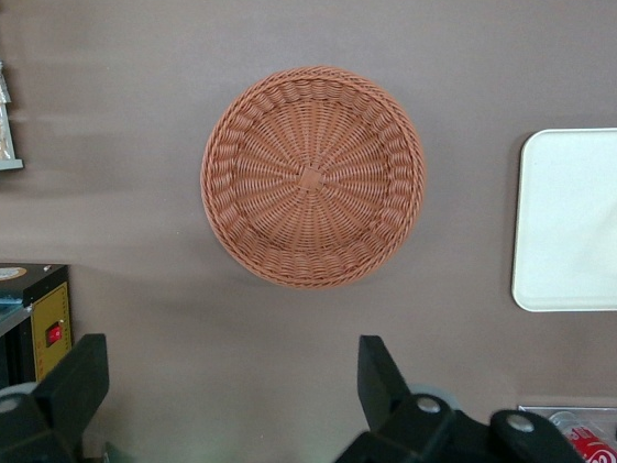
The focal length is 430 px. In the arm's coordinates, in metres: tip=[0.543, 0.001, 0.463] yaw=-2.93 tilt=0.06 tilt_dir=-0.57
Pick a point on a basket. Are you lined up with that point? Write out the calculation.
Basket: pixel (311, 174)
Spot straight below the gripper: (271, 202)
Offset right in the picture ≈ 0.057 m
Offset up in the picture ≈ 0.040 m
Picture right, in the arm's axes = (cos(yaw), sin(yaw)) = (cos(-2.93), sin(-2.93)) = (-0.978, -0.210)
Picture up, in the arm's axes = (-sin(yaw), cos(yaw)) = (0.210, -0.978)
Move = offset right · picture right + offset up · picture up = 0.057 · (-0.978, -0.210) + 0.040 · (0.210, -0.978) = (-0.047, -0.051) m
Goal = tip + move = (0.543, 0.001) + (-0.047, -0.051) = (0.496, -0.050) m
Length of the move = √((-0.047)² + (-0.051)²) = 0.069 m
Lined up (within 0.02 m)? 0.069 ≥ 0.02, so no
